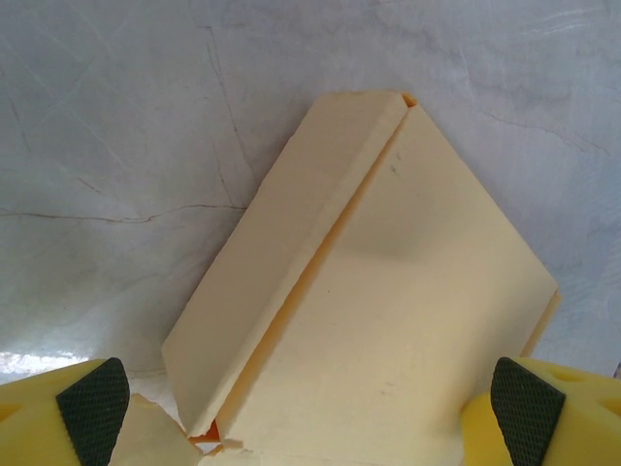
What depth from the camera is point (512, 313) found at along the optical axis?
0.164 meters

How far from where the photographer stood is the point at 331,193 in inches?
3.83

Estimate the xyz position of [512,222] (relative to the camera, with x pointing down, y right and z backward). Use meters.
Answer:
(-0.007, 0.122, -0.223)

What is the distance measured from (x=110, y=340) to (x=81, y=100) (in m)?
0.071

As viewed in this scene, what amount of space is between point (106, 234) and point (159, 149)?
29 mm

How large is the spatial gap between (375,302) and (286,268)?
3.3 centimetres

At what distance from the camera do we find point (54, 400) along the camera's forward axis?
0.069 meters

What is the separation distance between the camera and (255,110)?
123mm

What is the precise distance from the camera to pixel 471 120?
0.587 ft

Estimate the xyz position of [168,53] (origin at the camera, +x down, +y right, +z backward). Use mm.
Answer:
(-50, -38, -106)

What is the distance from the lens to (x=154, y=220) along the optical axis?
0.116m

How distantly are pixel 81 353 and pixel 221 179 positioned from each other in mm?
69

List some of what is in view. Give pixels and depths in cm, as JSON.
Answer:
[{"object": "paper box", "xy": [389, 291], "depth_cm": 11.5}]

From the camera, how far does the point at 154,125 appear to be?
109 mm

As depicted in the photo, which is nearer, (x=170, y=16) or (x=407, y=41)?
(x=170, y=16)

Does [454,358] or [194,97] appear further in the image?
[454,358]

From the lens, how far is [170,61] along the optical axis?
0.349ft

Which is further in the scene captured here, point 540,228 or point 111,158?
point 540,228
